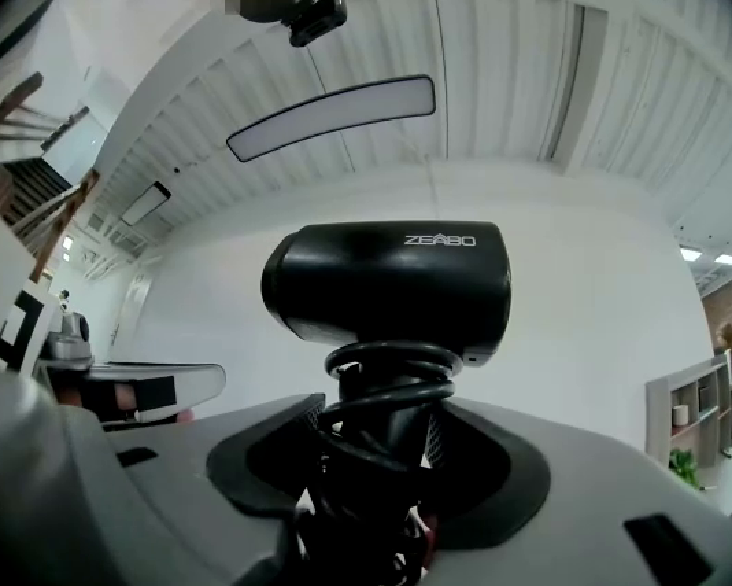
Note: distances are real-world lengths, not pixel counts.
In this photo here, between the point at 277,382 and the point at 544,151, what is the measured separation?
217.9cm

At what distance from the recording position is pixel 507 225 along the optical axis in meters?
0.961

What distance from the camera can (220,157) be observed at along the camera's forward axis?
53.95 inches

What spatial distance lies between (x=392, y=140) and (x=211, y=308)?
173.0cm

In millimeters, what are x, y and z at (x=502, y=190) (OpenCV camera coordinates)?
(847, -650, 1071)

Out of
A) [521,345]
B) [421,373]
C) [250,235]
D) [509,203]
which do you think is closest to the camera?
[421,373]

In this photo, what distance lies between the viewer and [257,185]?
1685 millimetres

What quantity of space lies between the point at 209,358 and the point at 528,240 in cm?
202.4

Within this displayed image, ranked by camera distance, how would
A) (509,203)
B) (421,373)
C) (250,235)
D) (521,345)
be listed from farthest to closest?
(250,235), (509,203), (521,345), (421,373)

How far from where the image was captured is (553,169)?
1029 millimetres

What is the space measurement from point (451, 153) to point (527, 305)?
3.700ft

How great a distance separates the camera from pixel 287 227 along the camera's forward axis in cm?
141.5

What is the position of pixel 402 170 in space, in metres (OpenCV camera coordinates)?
(0.255, -0.881, 1.355)

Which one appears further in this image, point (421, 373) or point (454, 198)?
point (454, 198)

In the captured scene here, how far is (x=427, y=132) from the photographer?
1.115 metres

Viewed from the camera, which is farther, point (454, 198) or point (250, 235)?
point (250, 235)

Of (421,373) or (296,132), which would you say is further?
(296,132)

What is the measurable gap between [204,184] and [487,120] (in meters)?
2.443

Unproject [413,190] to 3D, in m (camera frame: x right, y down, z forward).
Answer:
(0.302, -0.670, 1.244)

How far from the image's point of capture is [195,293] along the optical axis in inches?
57.61

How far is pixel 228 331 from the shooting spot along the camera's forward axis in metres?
1.192

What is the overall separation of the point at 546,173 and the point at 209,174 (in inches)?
109.71

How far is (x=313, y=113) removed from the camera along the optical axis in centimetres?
81.7
